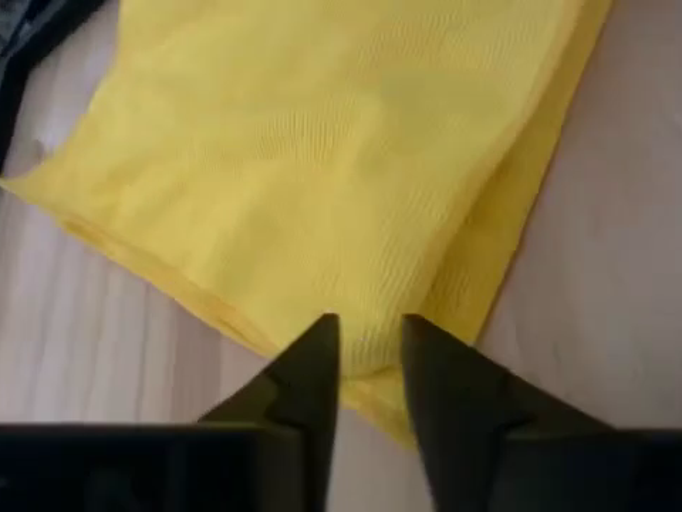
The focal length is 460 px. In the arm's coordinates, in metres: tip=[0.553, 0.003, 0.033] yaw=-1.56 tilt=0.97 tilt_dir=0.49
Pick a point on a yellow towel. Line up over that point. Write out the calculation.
Yellow towel: pixel (334, 169)
Spot straight below the gripper: (422, 361)
Error right in the picture ≈ -0.022 m
Error up in the picture ≈ 0.069 m
Picture right, in the arm's axes = (cos(yaw), sin(yaw)) = (cos(-1.56), sin(-1.56)) = (0.011, -1.000)
Picture up, in the arm's axes = (-sin(yaw), cos(yaw)) = (1.000, 0.011)
Move = error right × picture right + error up × picture up = -0.022 × (0.011, -1.000) + 0.069 × (1.000, 0.011) = (0.069, 0.023) m
Goal = tip + move = (0.553, 0.003) + (0.069, 0.023) = (0.622, 0.026) m
Distance to move = √(0.069² + 0.023²) = 0.073 m
Lined up before moving (within 0.02 m)? 0.073 ≥ 0.02, so no
